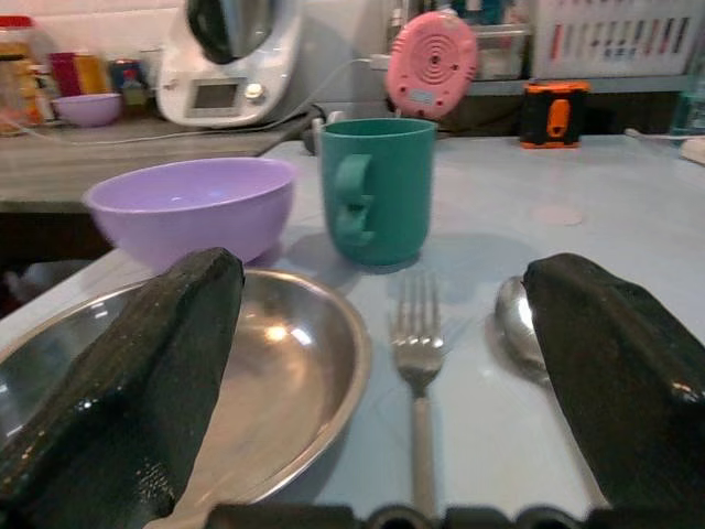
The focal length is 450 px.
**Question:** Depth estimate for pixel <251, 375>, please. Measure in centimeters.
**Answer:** Pixel <251, 375> sits about 20.7 cm away.

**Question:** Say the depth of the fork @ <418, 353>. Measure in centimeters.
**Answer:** Roughly 21.5 cm.

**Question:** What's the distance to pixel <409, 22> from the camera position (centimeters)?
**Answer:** It's about 65.0 cm away.

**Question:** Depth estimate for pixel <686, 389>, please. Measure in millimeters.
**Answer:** About 58 mm.

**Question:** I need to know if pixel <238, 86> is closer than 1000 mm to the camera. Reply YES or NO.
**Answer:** YES

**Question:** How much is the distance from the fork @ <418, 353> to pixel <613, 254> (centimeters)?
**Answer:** About 19.3 cm, straight-line.

